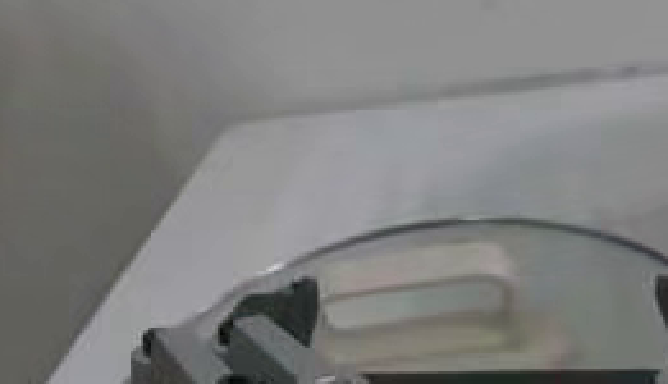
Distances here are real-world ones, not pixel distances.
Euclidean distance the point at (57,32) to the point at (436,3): 12 in
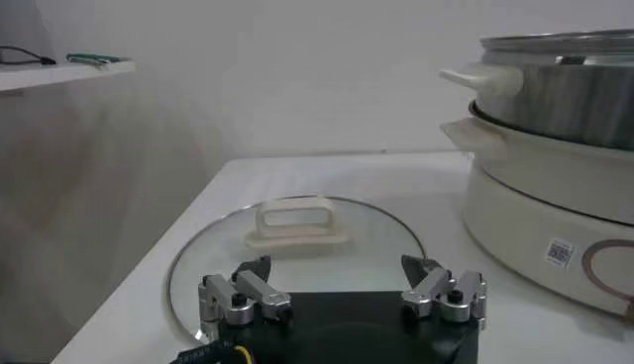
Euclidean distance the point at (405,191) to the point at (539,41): 12 in
